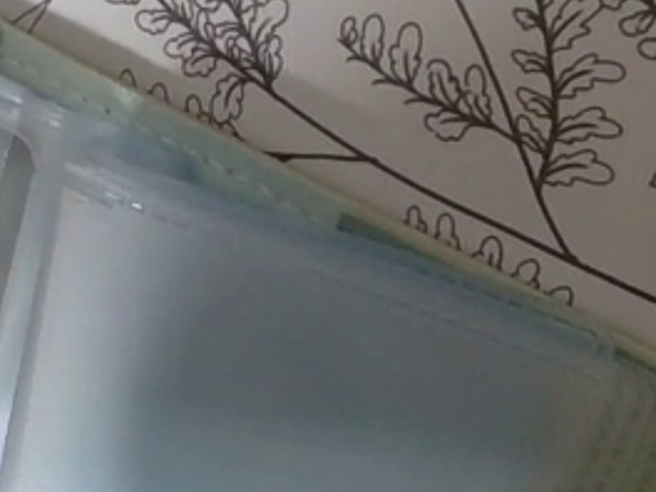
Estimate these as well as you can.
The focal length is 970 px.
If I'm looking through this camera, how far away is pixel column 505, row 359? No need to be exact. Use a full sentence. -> Judging by eye, pixel column 505, row 359 is 9 cm from the camera.
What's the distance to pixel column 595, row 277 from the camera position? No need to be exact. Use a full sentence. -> Seen from the camera, pixel column 595, row 277 lies at a depth of 9 cm.
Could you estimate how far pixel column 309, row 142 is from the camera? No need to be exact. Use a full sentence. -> Relative to the camera, pixel column 309, row 142 sits at a depth of 10 cm.
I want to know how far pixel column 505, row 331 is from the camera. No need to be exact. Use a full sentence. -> From the viewpoint of this photo, pixel column 505, row 331 is 9 cm away.
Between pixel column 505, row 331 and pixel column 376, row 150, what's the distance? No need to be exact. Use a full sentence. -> As the crow flies, pixel column 505, row 331 to pixel column 376, row 150 is 2 cm.
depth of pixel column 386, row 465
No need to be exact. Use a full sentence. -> Along the camera's viewing axis, pixel column 386, row 465 is 10 cm out.
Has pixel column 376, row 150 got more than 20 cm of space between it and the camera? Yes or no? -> No
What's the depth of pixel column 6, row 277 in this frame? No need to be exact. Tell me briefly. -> The depth of pixel column 6, row 277 is 11 cm.
